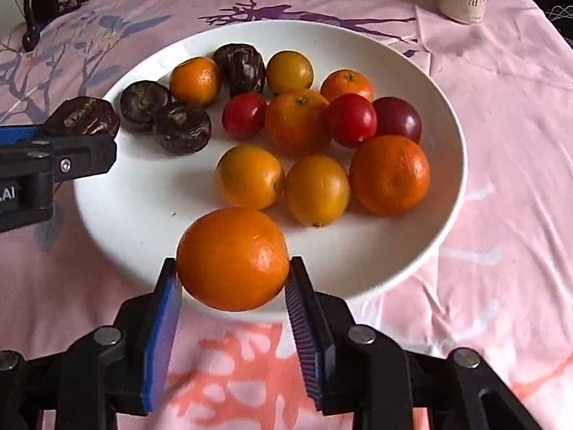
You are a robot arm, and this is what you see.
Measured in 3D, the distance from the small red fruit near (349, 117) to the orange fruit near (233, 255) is 122 mm.
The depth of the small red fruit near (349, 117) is 193 mm.
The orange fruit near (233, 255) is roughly 37 mm across.
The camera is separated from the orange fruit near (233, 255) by 108 mm.
